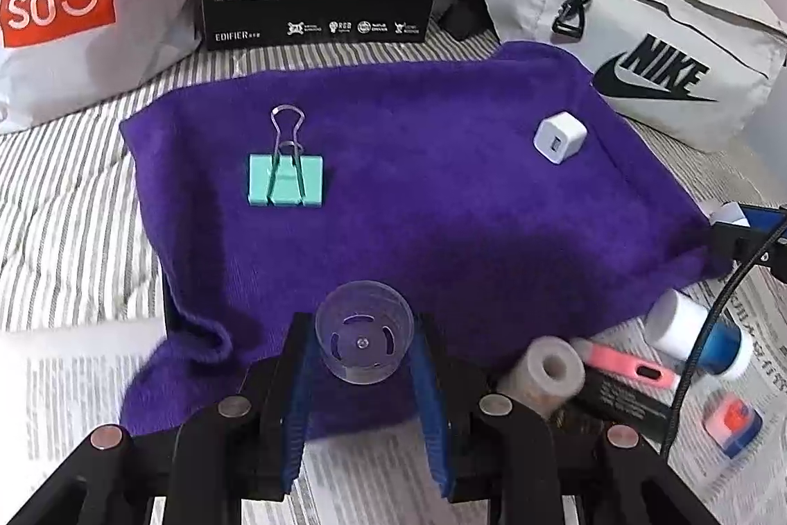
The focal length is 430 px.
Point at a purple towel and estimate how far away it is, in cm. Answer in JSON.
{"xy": [444, 206], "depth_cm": 25.2}
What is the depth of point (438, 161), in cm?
27.7
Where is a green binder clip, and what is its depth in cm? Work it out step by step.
Pixel: (286, 181)
Opposite edges: (250, 154), (320, 156)
Size in the image = sqrt((320 - 250)^2 + (156 - 154)^2) = 70 px
Real size ≈ 4.0 cm
Distance = focal length * real size / size in the image = 430 * 4.0 / 70 = 24.6 cm
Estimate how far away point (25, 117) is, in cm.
25.3
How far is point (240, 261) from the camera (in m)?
0.213
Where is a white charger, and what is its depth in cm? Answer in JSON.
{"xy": [559, 137], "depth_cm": 28.0}
